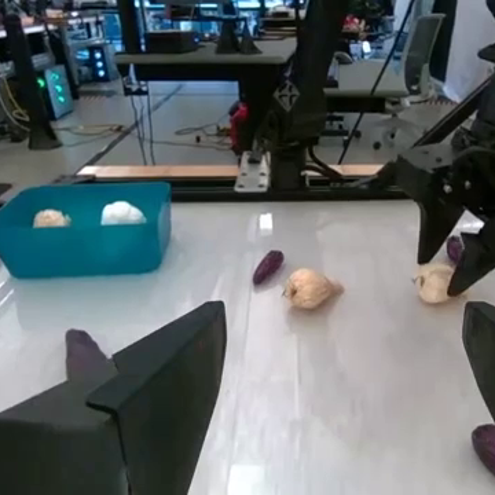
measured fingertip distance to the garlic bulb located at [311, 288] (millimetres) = 335
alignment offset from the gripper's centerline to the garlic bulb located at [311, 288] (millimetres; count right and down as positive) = -8, 130
